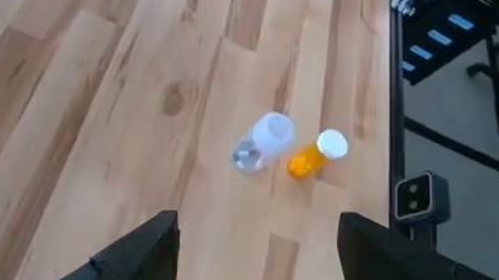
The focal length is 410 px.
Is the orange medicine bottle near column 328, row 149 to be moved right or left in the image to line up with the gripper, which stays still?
Left.
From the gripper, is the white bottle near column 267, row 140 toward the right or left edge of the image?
Right.
